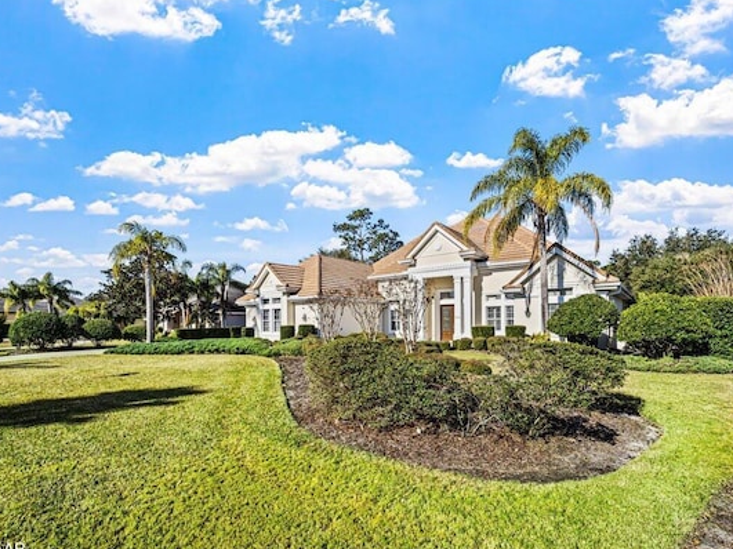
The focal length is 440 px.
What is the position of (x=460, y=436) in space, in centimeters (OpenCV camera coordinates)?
(134, 232, 627)

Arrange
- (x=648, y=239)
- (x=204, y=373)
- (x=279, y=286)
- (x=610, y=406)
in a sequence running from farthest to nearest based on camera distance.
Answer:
1. (x=648, y=239)
2. (x=279, y=286)
3. (x=204, y=373)
4. (x=610, y=406)

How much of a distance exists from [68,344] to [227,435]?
25544mm

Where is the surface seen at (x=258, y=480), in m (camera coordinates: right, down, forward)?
(-1.22, 2.34, 4.89)

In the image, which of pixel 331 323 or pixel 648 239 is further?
pixel 648 239

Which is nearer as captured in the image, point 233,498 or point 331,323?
point 233,498

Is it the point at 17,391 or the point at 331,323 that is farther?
the point at 331,323

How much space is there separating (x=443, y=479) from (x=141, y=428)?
480cm

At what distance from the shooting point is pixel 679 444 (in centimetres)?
660

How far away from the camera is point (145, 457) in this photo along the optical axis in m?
5.54

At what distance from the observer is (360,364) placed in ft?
23.2

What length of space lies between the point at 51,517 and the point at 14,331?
24724 mm

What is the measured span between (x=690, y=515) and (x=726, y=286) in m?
21.8

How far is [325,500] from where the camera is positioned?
4.47 meters

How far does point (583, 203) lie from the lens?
18.5 m

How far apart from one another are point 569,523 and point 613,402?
5.54 metres

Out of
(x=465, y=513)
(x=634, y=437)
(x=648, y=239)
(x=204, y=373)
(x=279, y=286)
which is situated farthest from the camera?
(x=648, y=239)

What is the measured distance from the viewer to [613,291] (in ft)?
61.9

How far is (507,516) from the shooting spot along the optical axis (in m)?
4.22

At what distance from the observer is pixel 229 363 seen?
14626 millimetres

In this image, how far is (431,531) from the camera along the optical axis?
13.0 ft

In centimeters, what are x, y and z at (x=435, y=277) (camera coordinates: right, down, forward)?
(382, 21, 2452)

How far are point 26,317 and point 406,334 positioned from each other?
20.8 m
